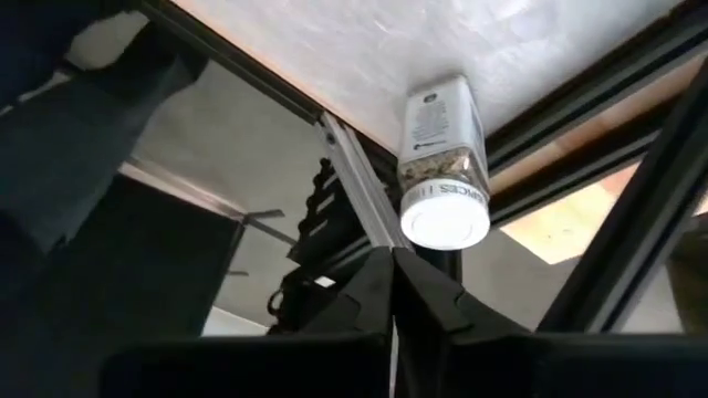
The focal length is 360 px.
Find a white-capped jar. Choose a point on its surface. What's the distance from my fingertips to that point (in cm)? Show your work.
Where the fingertips would meet: pixel (393, 261), depth ≈ 10.9 cm
White-capped jar: pixel (444, 177), depth ≈ 18.0 cm
Ahead = object depth - fingertip depth = 18.0 - 10.9 = 7.1 cm
Right of the fingertips ≈ 3.2 cm
Down from the fingertips ≈ -3.0 cm
Distance = √(ahead² + right² + down²) = √(7.1² + 3.2² + (-3.0)²) = 8.3 cm
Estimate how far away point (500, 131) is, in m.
0.27
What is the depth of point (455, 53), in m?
0.23
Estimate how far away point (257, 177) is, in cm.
159.9
